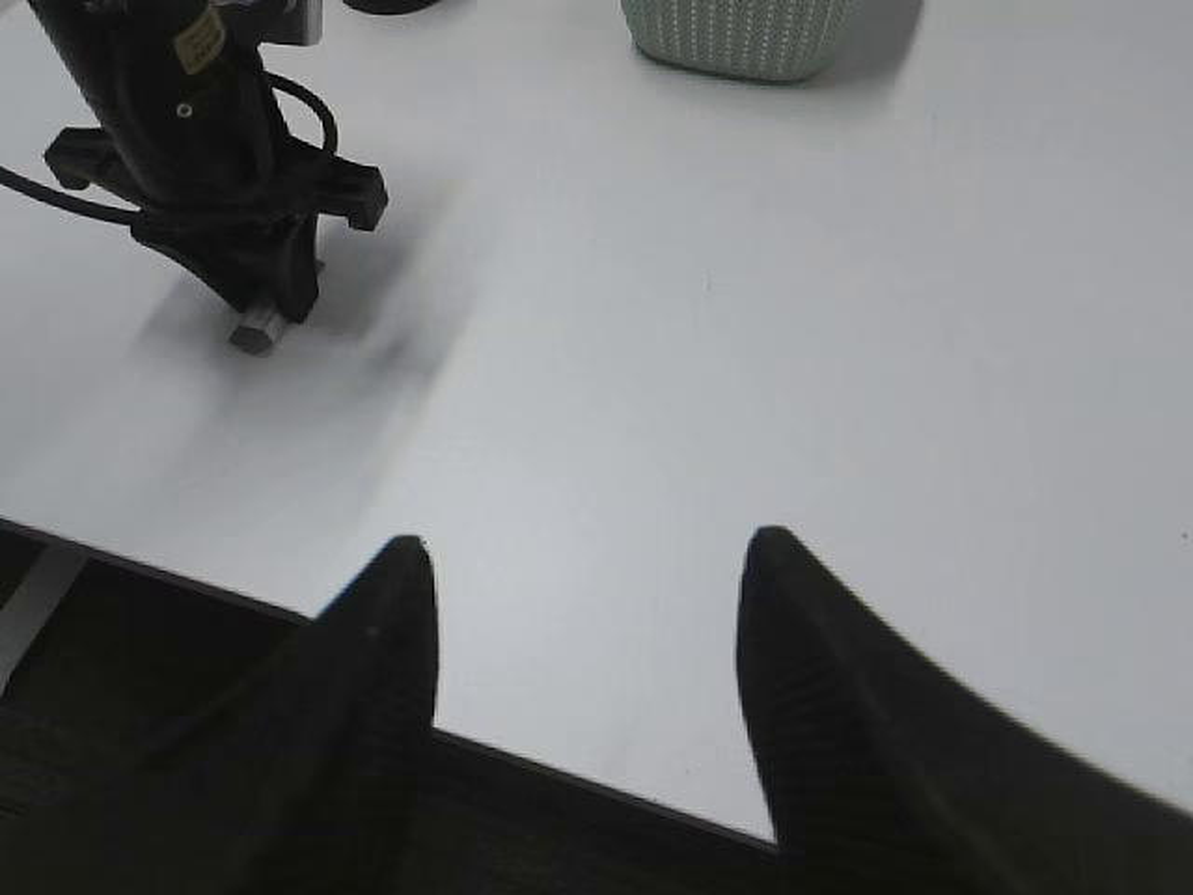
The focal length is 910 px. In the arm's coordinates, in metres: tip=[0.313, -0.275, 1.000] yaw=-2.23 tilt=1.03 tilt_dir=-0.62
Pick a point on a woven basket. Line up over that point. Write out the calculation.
Woven basket: pixel (739, 38)
Where the gripper would land: (632, 864)
Error right in the picture: about 0.075 m
Error up in the picture: about 0.397 m
Picture right, in the arm's axes = (cos(yaw), sin(yaw)) = (cos(-2.23), sin(-2.23)) = (-0.612, -0.790)
Picture up, in the arm's axes = (-sin(yaw), cos(yaw)) = (0.790, -0.612)
Move = error right * picture right + error up * picture up = 0.075 * (-0.612, -0.790) + 0.397 * (0.790, -0.612) = (0.268, -0.302) m
New position = tip + move = (0.313, -0.275) + (0.268, -0.302) = (0.581, -0.577) m
Distance to move = sqrt(0.268^2 + (-0.302)^2) = 0.404 m
Lined up to begin with (within 0.02 m)? 0.404 >= 0.02, so no
